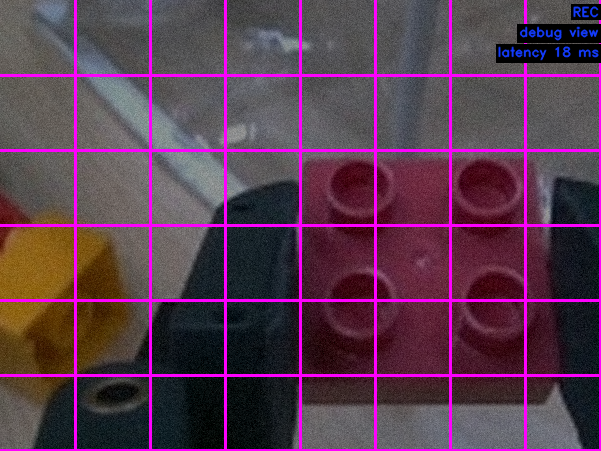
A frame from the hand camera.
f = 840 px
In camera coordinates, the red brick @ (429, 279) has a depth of 104 millimetres.
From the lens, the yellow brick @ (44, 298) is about 187 millimetres away.
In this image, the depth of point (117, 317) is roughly 215 millimetres.
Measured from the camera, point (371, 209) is 107 millimetres away.
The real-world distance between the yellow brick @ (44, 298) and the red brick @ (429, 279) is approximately 110 millimetres.
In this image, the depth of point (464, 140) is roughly 266 millimetres.
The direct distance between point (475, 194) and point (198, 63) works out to 194 millimetres.
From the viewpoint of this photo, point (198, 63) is 292 millimetres away.
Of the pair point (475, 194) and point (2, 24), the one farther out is point (2, 24).
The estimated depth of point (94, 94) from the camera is 283 millimetres.
